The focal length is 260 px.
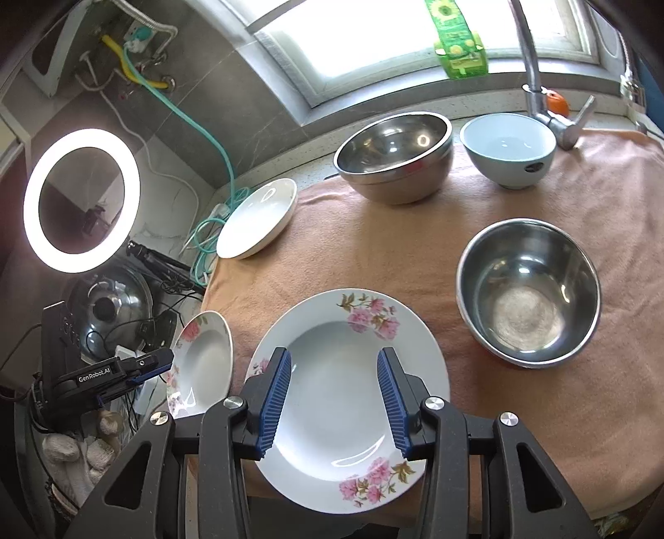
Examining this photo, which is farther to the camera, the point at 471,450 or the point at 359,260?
the point at 359,260

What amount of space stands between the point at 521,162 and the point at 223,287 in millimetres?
439

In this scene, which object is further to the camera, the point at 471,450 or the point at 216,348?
the point at 216,348

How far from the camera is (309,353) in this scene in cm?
24.8

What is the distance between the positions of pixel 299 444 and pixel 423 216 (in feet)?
0.87

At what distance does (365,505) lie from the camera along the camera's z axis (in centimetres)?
13.9

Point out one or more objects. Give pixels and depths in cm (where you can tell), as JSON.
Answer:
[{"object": "pale blue bowl", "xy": [508, 149], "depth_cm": 20.9}, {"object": "large steel bowl", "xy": [394, 155], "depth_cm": 29.5}, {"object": "tap", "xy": [536, 103]}, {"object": "smaller pink-blossom plate", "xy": [348, 398], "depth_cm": 21.0}, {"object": "brown cloth", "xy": [373, 257], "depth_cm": 27.3}]

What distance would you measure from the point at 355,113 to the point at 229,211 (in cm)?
36.7

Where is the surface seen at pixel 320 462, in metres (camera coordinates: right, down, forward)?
(-0.011, 0.150, 0.183)

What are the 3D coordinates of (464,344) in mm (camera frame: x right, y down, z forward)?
(106, 46, 186)

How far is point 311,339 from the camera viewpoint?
249 millimetres

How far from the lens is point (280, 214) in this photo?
419 millimetres

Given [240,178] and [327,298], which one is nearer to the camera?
[327,298]

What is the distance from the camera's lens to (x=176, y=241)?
57.4cm

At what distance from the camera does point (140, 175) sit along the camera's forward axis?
46.5 cm

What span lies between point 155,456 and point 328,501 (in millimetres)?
166

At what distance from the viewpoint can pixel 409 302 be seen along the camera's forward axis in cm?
23.1

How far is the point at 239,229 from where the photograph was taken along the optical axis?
1.486 feet
